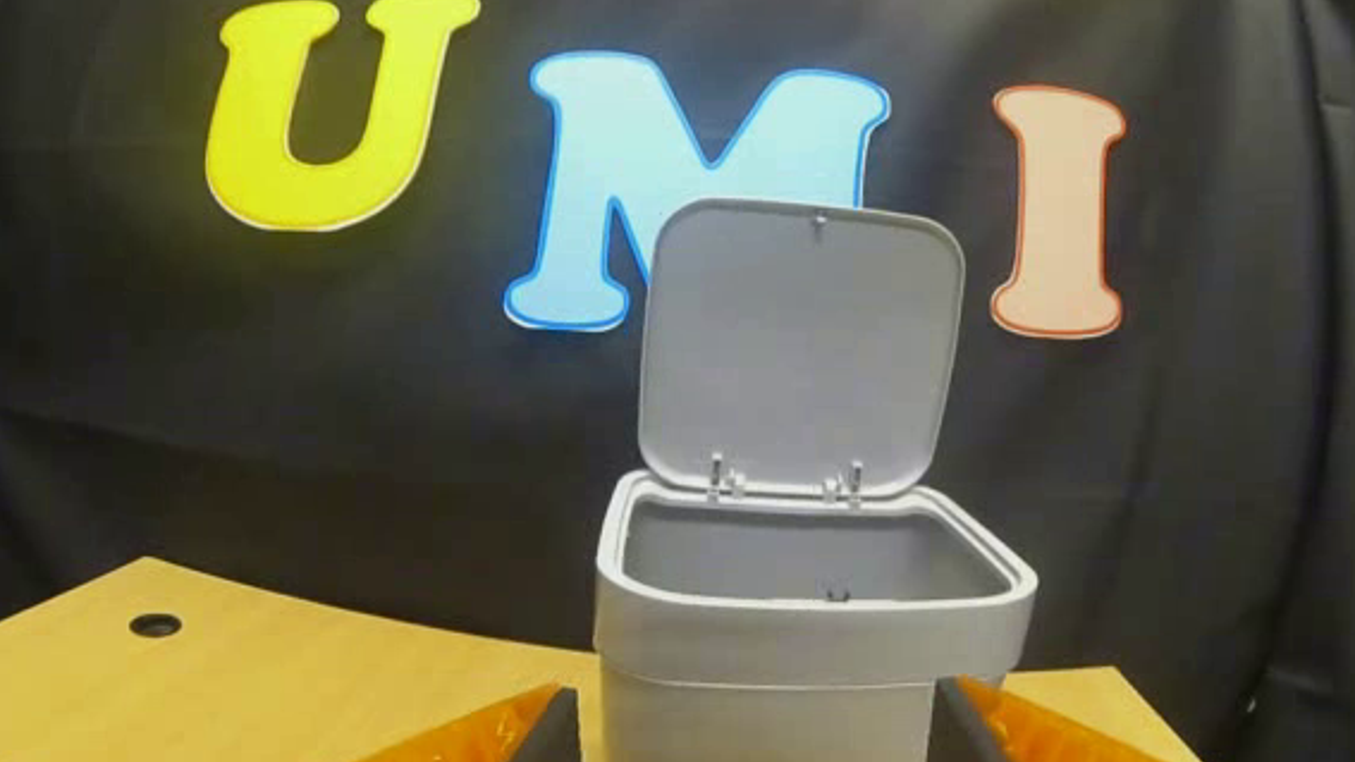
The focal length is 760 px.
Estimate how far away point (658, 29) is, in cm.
66.6
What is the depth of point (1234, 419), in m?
0.753
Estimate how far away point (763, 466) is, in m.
0.469
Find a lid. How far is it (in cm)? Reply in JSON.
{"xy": [804, 292], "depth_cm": 44.4}
